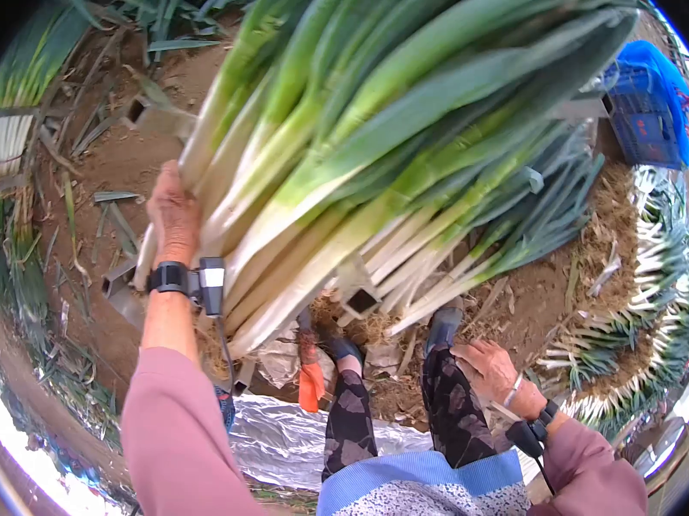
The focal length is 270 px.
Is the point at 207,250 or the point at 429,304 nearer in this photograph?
the point at 207,250

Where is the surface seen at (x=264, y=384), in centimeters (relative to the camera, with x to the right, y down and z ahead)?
(-29.1, 46.1, 85.4)

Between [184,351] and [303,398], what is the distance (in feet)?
1.753

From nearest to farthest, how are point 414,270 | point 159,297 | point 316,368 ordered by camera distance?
point 159,297
point 414,270
point 316,368

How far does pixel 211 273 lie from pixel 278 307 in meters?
0.100

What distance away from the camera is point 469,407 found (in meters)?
0.453

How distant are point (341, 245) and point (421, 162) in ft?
0.411

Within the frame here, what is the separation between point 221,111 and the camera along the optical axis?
0.260m

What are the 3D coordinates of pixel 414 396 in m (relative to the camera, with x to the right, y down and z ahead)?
(0.270, 0.531, 0.891)

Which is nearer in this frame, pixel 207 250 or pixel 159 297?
pixel 159 297

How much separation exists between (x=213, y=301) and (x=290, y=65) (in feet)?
0.853

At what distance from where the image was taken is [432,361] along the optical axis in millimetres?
670

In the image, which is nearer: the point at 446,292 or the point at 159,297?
the point at 159,297

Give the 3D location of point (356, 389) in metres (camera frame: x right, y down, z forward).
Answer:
(0.029, 0.326, 0.601)

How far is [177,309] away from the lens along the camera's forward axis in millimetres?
220

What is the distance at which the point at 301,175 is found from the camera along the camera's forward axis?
9.17 inches

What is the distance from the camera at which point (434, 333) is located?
723 mm

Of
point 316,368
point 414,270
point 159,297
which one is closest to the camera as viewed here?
point 159,297

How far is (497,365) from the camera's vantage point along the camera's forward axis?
0.318 m

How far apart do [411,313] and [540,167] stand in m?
0.490

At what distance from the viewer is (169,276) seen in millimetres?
240

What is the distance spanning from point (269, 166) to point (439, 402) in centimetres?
59.9

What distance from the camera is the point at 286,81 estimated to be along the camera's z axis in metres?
0.206
